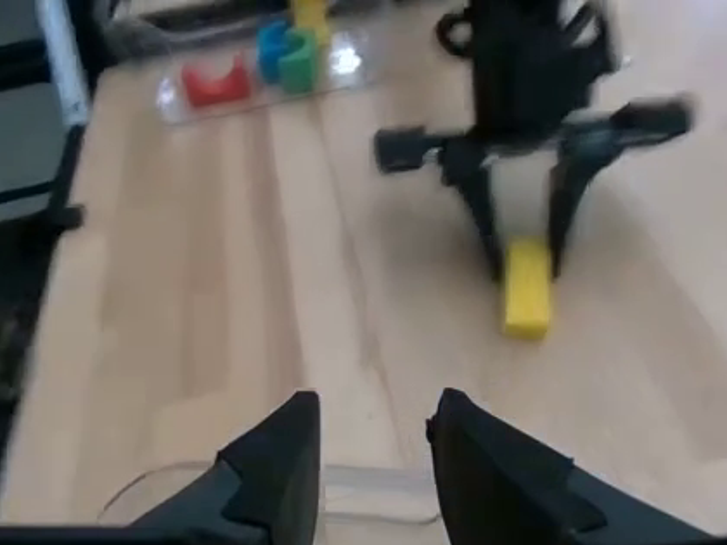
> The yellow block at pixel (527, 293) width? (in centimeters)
About 2.6 cm.
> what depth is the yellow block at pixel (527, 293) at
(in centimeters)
About 33.5 cm.
